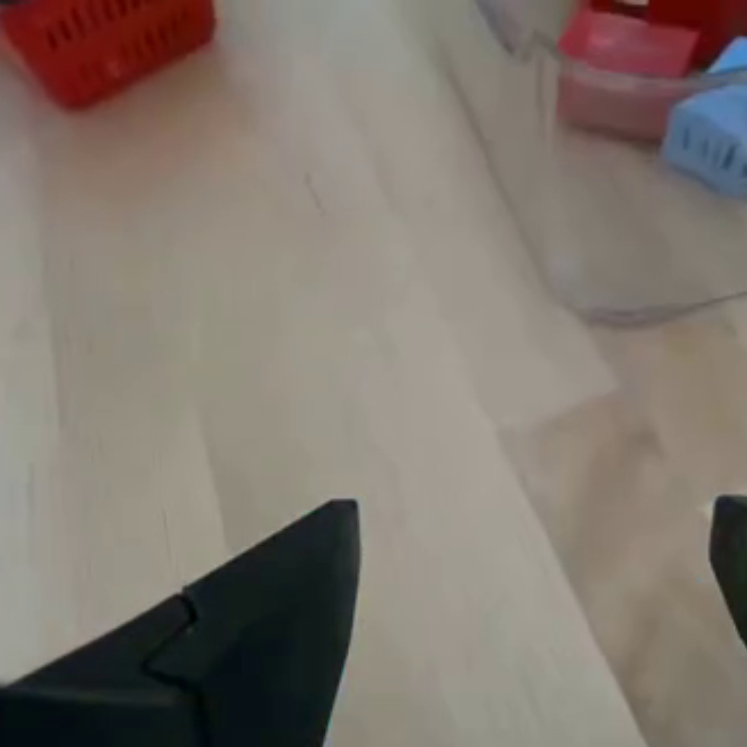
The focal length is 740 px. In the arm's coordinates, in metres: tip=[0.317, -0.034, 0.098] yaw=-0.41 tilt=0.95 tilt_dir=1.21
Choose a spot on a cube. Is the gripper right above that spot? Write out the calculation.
Cube: pixel (736, 130)
Spot straight below the gripper: (542, 705)
Gap right in the image: about 0.083 m
Gap up in the image: about 0.201 m
Image right, in the arm's axes = (cos(yaw), sin(yaw)) = (cos(-0.41), sin(-0.41)) = (0.917, -0.399)
Image up, in the arm's axes = (-sin(yaw), cos(yaw)) = (0.399, 0.917)
Move = gap right * image right + gap up * image up = 0.083 * (0.917, -0.399) + 0.201 * (0.399, 0.917) = (0.156, 0.151) m
Goal = tip + move = (0.317, -0.034) + (0.156, 0.151) = (0.473, 0.117) m
Distance to move = sqrt(0.156^2 + 0.151^2) = 0.217 m
Lined up (within 0.02 m)? 0.217 >= 0.02, so no
